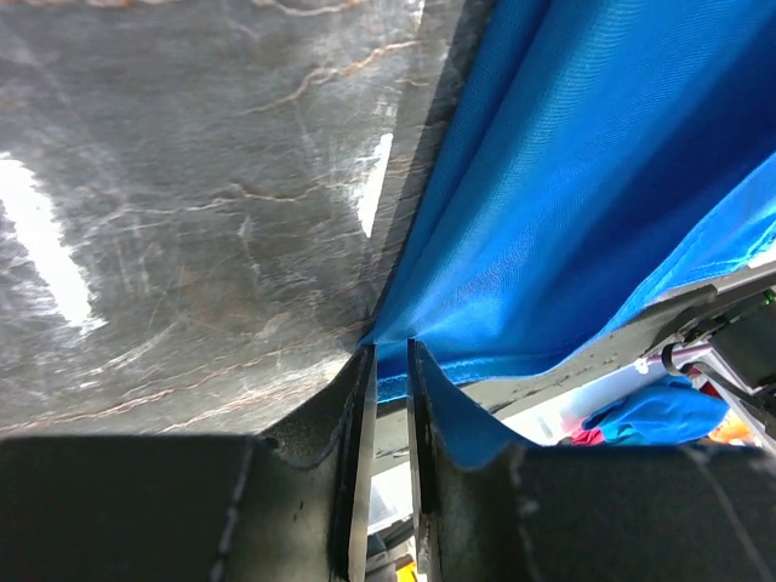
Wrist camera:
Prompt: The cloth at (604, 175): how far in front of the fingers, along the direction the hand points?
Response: 0.016 m

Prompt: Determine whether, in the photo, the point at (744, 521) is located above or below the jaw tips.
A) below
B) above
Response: A)

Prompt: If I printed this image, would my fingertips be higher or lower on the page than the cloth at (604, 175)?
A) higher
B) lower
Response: B)

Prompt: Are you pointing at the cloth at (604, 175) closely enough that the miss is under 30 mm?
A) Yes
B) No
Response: B)

